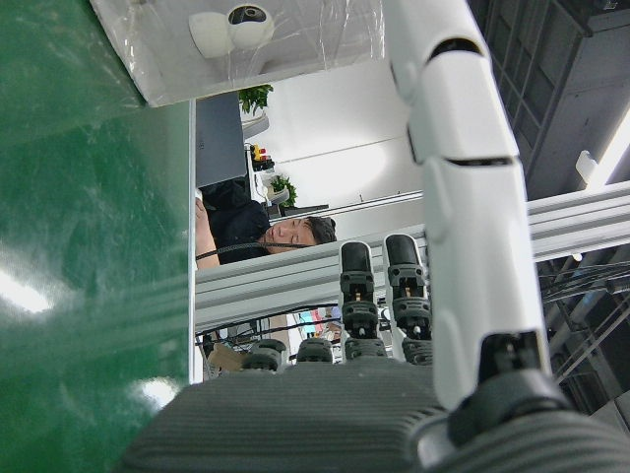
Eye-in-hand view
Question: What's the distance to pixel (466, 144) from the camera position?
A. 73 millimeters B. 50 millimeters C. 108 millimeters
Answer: A

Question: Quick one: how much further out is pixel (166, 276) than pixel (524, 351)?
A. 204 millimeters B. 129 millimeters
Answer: A

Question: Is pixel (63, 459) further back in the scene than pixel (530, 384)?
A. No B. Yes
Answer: B

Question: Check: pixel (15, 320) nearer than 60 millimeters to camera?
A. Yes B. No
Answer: B

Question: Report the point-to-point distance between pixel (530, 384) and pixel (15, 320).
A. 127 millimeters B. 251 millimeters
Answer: A

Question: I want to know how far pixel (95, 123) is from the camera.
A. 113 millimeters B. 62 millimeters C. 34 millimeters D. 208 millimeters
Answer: D

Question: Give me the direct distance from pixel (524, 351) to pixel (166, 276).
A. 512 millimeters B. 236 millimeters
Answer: B

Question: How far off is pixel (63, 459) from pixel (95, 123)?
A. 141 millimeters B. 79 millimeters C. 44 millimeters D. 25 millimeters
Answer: A

